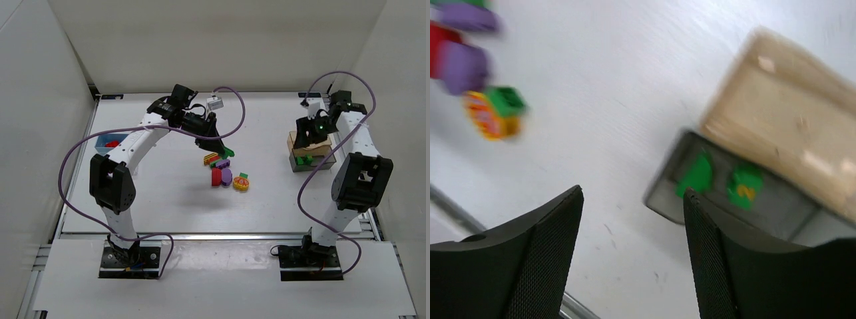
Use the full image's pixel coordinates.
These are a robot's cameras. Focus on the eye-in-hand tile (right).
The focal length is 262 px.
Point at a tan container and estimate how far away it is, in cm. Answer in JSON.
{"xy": [776, 113], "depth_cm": 23.6}
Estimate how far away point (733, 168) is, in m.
0.261
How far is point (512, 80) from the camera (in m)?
0.307
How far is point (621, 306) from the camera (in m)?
0.364
